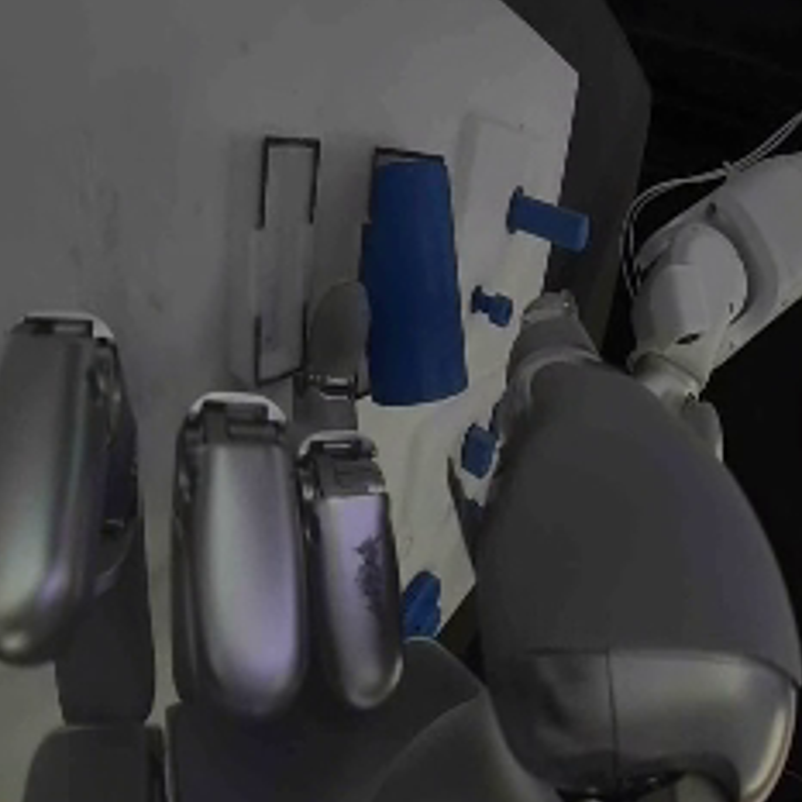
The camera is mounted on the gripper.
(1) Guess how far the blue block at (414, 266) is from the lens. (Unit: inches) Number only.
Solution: 5.6
